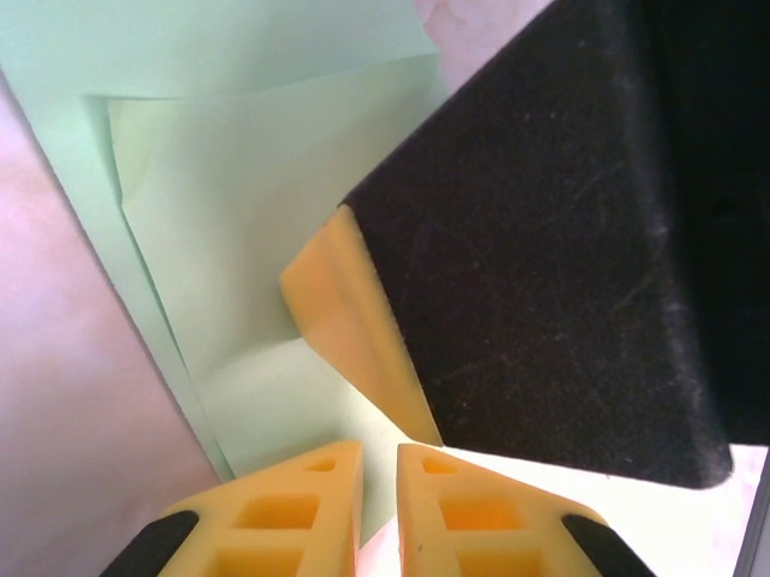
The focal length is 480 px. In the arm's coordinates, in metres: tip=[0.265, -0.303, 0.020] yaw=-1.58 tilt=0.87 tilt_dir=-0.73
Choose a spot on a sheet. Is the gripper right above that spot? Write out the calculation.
Sheet: pixel (241, 180)
Going straight down, the gripper lands at: (357, 458)
Offset right in the picture ≈ -0.029 m
Offset up in the picture ≈ 0.055 m
Picture right, in the arm's axes = (cos(yaw), sin(yaw)) = (cos(-1.58), sin(-1.58)) = (-0.009, -1.000)
Picture up, in the arm's axes = (-sin(yaw), cos(yaw)) = (1.000, -0.009)
Move = offset right × picture right + offset up × picture up = -0.029 × (-0.009, -1.000) + 0.055 × (1.000, -0.009) = (0.055, 0.029) m
Target = tip + move = (0.265, -0.303) + (0.055, 0.029) = (0.320, -0.274) m
Distance to move = √(0.055² + 0.029²) = 0.062 m
Lined up (within 0.02 m)? 0.062 ≥ 0.02, so no
